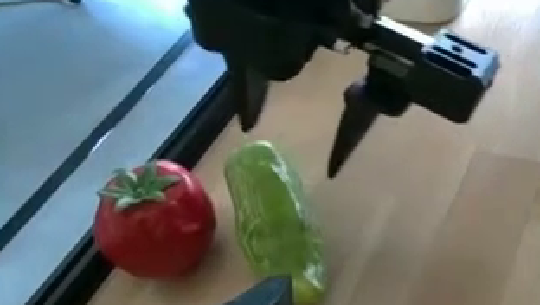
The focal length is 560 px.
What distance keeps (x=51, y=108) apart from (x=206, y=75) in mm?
566

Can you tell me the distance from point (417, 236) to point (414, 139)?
84 millimetres

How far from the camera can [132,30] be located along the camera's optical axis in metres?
2.414

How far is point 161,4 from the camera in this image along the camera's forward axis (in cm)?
249.1

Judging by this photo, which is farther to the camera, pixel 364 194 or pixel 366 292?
pixel 364 194

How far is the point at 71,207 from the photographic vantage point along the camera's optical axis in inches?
69.09

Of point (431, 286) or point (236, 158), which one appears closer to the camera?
point (431, 286)

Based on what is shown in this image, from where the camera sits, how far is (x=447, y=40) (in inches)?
10.34

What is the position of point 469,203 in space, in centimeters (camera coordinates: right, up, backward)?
(12.4, -3.1, -33.3)

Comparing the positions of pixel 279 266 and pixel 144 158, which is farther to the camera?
pixel 144 158

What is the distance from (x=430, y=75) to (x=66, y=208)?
1657 millimetres

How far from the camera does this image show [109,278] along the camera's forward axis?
379mm

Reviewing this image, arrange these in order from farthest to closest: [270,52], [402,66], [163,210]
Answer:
[163,210] → [402,66] → [270,52]

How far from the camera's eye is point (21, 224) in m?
1.764

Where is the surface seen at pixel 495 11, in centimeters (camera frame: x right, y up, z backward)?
(19.1, 12.0, -46.1)

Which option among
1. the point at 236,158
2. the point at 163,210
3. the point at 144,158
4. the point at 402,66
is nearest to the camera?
the point at 402,66

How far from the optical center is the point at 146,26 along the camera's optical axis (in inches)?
94.86

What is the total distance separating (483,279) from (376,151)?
0.126 metres

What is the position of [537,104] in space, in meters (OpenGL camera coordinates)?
(0.188, 0.035, -0.374)

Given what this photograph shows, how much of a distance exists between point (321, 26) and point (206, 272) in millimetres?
193

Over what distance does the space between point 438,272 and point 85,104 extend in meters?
1.964

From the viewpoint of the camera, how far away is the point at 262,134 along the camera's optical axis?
0.436 m

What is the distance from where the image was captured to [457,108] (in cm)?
24.5
